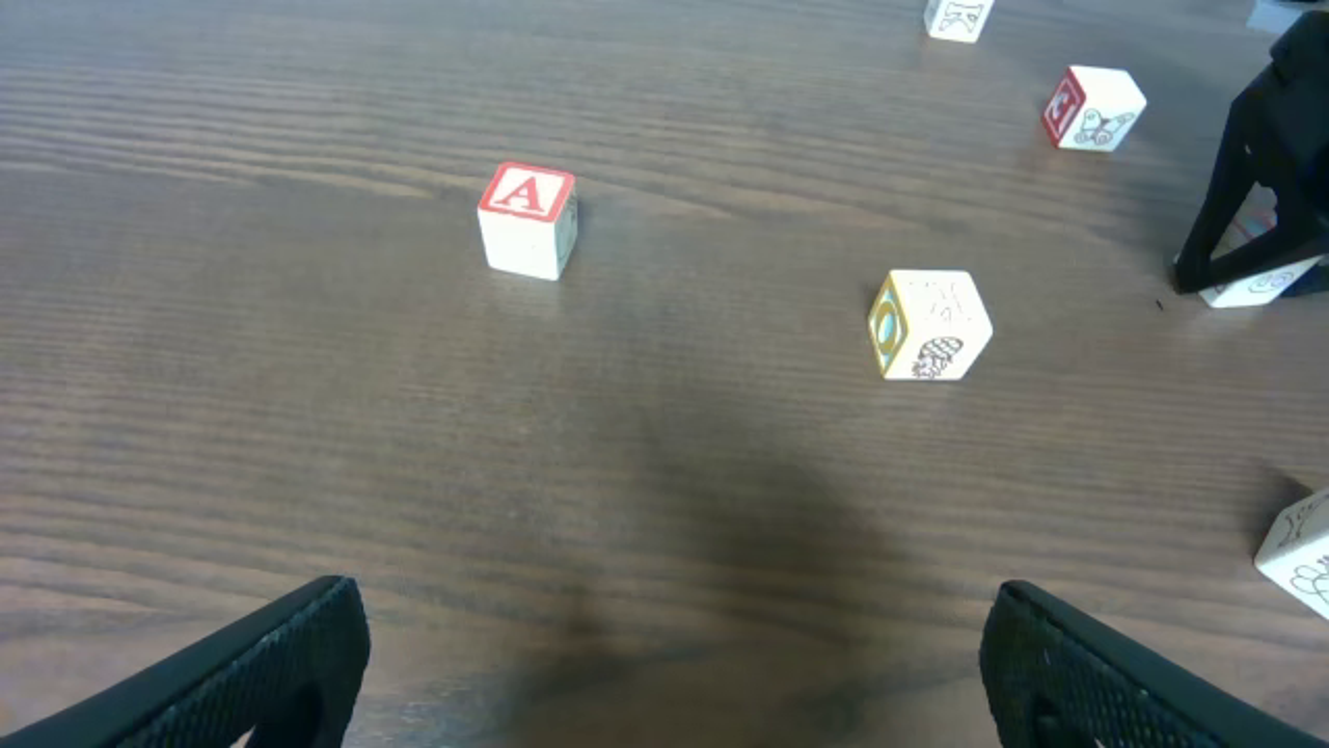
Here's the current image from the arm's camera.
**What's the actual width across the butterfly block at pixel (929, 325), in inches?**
1.7 inches

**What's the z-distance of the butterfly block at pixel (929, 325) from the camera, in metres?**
0.230 metres

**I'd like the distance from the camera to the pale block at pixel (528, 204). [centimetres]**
25.1 centimetres

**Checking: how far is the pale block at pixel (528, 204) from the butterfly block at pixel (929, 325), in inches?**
5.9 inches

